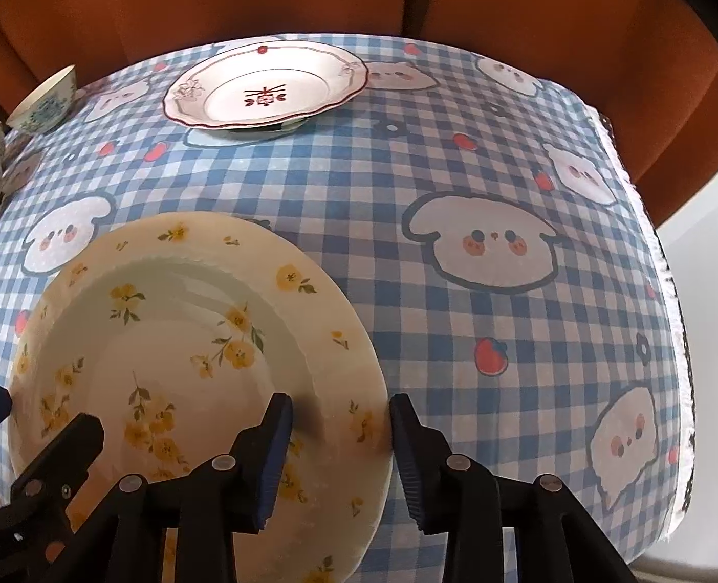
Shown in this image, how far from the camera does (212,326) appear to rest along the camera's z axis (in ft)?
0.442

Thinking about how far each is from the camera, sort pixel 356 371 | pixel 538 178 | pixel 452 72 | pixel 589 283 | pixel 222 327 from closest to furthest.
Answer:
pixel 356 371 → pixel 222 327 → pixel 589 283 → pixel 538 178 → pixel 452 72

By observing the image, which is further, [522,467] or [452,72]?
[452,72]

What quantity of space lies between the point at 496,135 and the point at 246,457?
31.4 cm

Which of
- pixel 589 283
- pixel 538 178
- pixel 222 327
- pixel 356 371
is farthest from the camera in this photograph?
pixel 538 178

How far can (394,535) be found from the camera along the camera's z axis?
121 millimetres

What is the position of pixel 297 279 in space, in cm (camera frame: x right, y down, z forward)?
(-2.5, -0.5, 12.6)

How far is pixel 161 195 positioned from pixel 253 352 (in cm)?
15.1

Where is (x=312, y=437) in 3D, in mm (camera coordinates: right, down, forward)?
(-17, 54, 106)

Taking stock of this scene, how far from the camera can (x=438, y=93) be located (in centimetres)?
27.7

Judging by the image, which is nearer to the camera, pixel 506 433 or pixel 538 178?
pixel 506 433

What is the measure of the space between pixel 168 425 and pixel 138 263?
79mm

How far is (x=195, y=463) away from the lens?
0.113 metres

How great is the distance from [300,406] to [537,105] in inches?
17.04

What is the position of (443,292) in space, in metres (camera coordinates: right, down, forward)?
(0.049, 0.000, 0.178)

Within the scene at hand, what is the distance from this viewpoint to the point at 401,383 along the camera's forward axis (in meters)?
0.154

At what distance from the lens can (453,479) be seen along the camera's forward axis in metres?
0.069

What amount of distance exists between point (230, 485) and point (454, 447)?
4.69 inches

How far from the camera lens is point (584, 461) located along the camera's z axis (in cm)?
14.3

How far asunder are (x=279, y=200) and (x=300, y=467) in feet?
0.517

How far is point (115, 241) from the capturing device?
12.5 centimetres

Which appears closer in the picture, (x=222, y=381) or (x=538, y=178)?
(x=222, y=381)

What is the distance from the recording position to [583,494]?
134 mm
